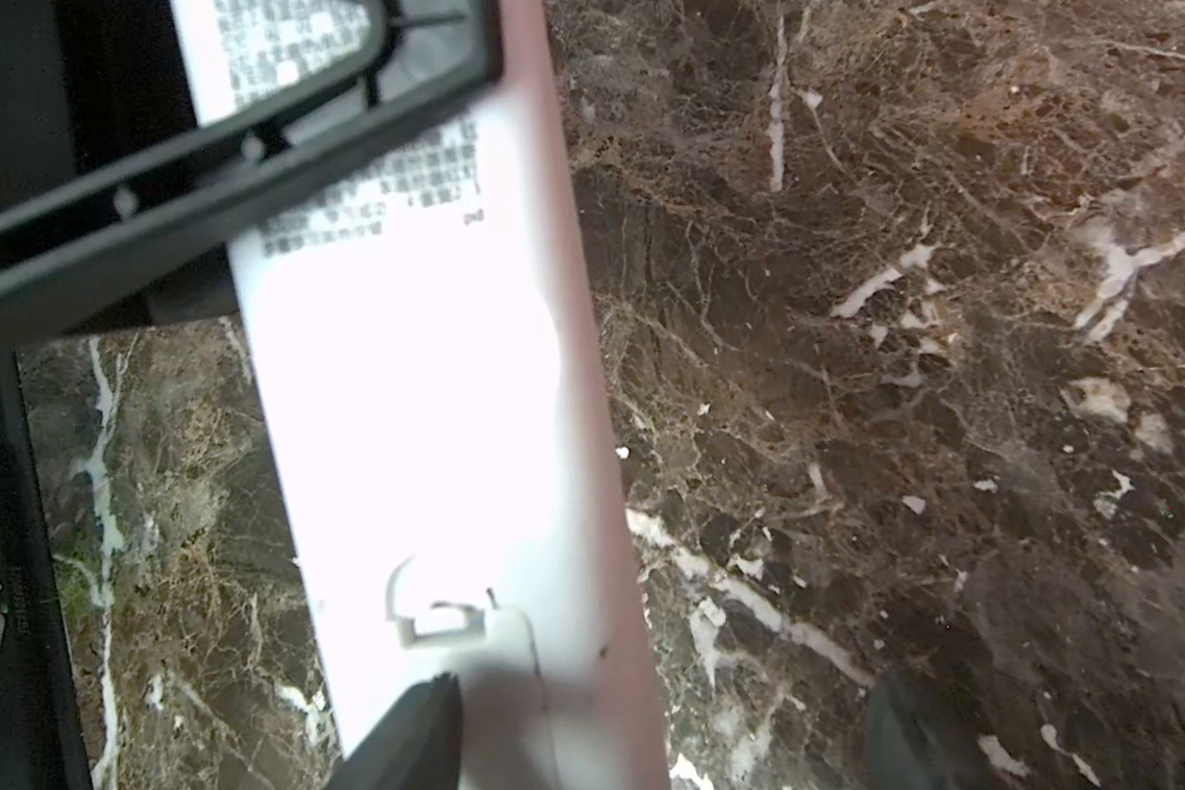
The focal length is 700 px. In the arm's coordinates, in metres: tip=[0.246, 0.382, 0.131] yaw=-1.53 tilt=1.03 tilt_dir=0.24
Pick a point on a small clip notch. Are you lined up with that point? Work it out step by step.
Small clip notch: pixel (436, 616)
Where the gripper would land if lowered straight down: (651, 721)
Error right in the picture ≈ -0.024 m
Error up in the picture ≈ 0.011 m
Picture right, in the arm's axes = (cos(yaw), sin(yaw)) = (cos(-1.53), sin(-1.53)) = (0.041, -0.999)
Picture up, in the arm's axes = (-sin(yaw), cos(yaw)) = (0.999, 0.041)
Move = error right × picture right + error up × picture up = -0.024 × (0.041, -0.999) + 0.011 × (0.999, 0.041) = (0.010, 0.024) m
Target = tip + move = (0.246, 0.382) + (0.010, 0.024) = (0.256, 0.406) m
Length of the move = √(0.010² + 0.024²) = 0.026 m
Lined up (within 0.02 m)? 0.026 ≥ 0.02, so no
